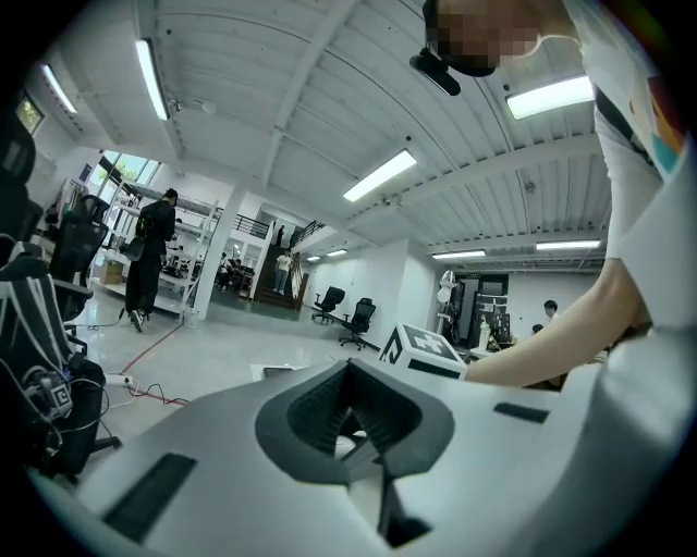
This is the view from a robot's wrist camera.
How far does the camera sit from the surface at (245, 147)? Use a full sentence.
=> Along the camera's viewing axis, the surface at (245, 147) is 1.97 m out.
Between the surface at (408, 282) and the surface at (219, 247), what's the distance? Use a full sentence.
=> As the crow flies, the surface at (408, 282) to the surface at (219, 247) is 4.12 m.
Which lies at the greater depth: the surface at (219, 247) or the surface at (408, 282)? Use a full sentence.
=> Measured from the camera, the farther of the surface at (219, 247) and the surface at (408, 282) is the surface at (408, 282).
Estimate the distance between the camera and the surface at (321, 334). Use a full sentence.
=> The surface at (321, 334) sits 3.82 m from the camera.
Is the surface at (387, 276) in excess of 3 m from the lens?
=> yes
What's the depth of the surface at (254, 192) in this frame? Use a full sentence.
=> In this image, the depth of the surface at (254, 192) is roughly 2.79 m.
